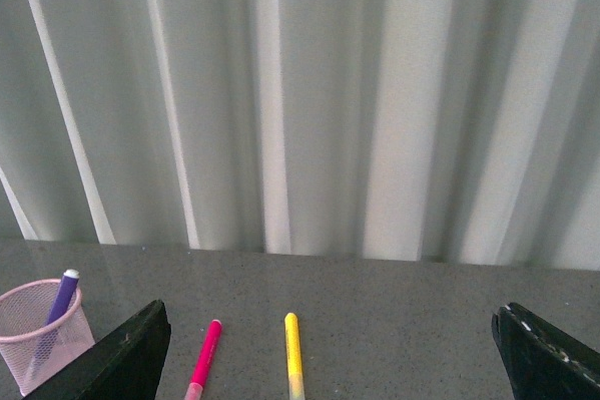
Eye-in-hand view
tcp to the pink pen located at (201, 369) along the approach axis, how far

22.1 cm from the fingertips.

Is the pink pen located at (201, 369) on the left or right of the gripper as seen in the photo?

Hmm, left.

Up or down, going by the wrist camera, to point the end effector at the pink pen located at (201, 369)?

It's down.

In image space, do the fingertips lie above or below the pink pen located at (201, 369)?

The fingertips appear above the pink pen located at (201, 369) in the photo.

